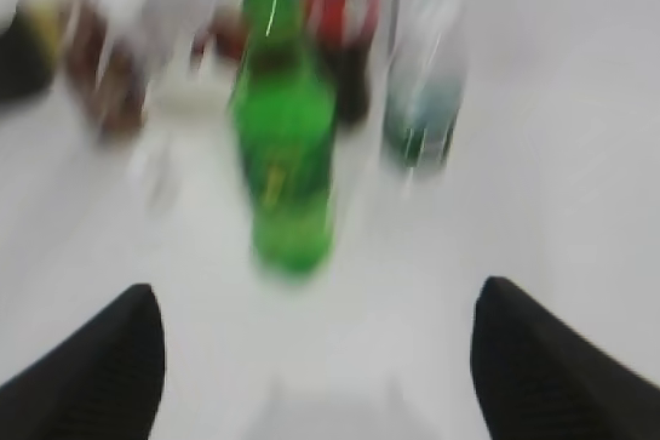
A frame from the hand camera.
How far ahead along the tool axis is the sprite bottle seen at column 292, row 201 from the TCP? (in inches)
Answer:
That'd be 9.9 in.
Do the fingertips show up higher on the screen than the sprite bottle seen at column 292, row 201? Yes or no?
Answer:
No.
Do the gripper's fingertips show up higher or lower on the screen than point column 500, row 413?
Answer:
In the frame, the gripper's fingertips appear higher than point column 500, row 413.
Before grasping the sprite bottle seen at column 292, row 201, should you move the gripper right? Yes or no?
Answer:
No
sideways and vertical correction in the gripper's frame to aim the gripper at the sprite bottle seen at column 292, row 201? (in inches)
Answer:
Go 0.6 in left and 3.3 in down.
